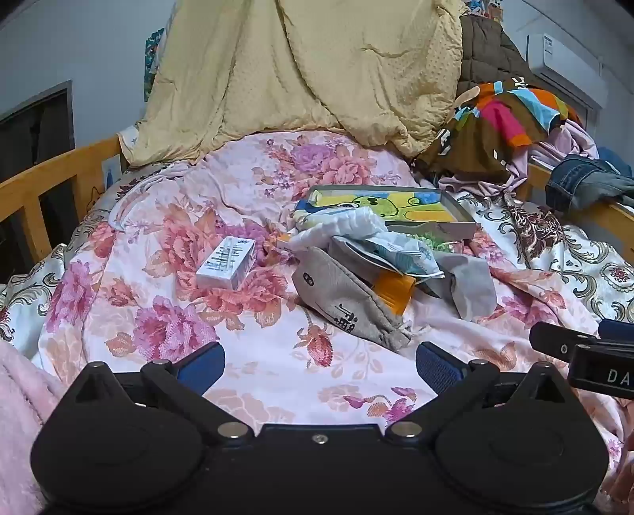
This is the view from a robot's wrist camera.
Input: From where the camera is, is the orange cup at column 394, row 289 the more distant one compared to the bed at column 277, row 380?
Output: yes
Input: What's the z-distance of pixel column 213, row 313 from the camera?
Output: 32.3 centimeters
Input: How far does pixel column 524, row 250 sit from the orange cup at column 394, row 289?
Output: 34.0 centimeters
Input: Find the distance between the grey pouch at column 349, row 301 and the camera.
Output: 29.5 centimeters
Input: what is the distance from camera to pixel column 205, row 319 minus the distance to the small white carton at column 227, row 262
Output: -8.2 centimeters
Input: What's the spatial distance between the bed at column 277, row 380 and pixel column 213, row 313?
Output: 12.2 centimeters
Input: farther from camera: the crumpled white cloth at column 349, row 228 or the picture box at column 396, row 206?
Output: the picture box
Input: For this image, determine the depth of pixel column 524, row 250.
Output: 47.9 centimeters
